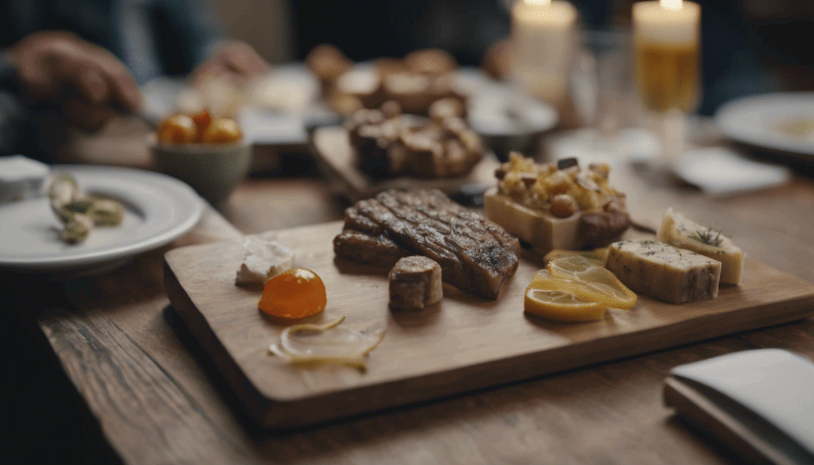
Width across the herb-crusted cheese slice at (664, 270), please. I need it in cm.
about 3.4 centimetres
length the herb-crusted cheese slice at (664, 270) please
I need it in cm.
about 7.0 centimetres
From the image, estimate how long the onion slice at (327, 344) really is. I need it in cm.
about 6.2 centimetres
Quick one: is the drinking glass at (668, 86) under 10 centimetres wide?
yes
